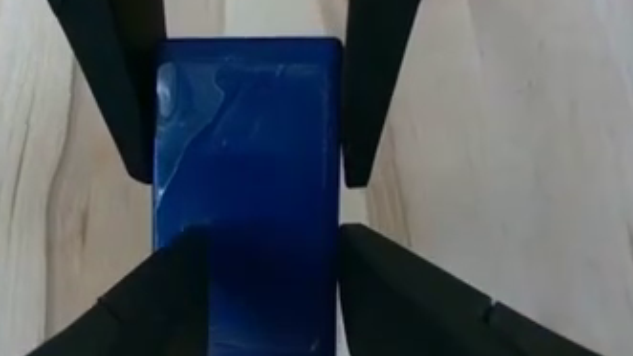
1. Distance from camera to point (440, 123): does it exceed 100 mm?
yes
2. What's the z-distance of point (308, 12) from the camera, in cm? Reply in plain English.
The camera is separated from point (308, 12) by 22.5 cm.
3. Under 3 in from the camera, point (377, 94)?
no
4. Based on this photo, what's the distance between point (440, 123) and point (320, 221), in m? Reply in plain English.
The actual distance between point (440, 123) and point (320, 221) is close to 0.113 m.
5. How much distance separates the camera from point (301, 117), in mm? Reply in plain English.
The camera is separated from point (301, 117) by 106 mm.
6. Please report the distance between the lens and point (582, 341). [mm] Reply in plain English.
Point (582, 341) is at a depth of 185 mm.
